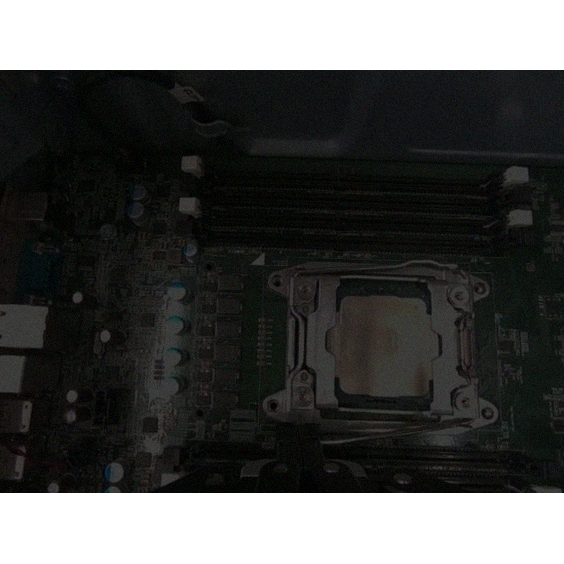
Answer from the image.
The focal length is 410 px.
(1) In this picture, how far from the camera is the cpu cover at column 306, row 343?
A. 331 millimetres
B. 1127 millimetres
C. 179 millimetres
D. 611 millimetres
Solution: C
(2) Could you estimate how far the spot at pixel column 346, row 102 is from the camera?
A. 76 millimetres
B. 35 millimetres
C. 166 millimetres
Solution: C
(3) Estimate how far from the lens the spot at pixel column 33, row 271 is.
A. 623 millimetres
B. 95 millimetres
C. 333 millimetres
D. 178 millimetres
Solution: D
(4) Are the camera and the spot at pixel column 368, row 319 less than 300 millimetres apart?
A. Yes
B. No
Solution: A
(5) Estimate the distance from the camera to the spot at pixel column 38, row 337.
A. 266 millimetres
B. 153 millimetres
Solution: B
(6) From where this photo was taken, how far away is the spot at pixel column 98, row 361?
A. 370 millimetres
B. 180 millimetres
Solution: B
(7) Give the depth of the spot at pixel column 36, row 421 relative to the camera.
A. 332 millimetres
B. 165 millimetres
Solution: B
